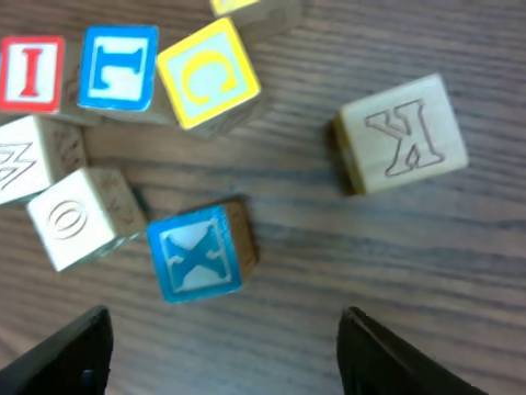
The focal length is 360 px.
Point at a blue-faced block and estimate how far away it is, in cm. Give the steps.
Location: (205, 258)
Endpoints: (193, 212), (213, 295)
Span in the image = sqrt((213 - 193)^2 + (295 - 212)^2) = 85 px
Real span: about 2.9 cm
Depth = focal length * real span / span in the image = 360 * 2.9 / 85 = 12.3 cm
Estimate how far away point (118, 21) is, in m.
0.163
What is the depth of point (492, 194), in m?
0.127
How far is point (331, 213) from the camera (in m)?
0.141
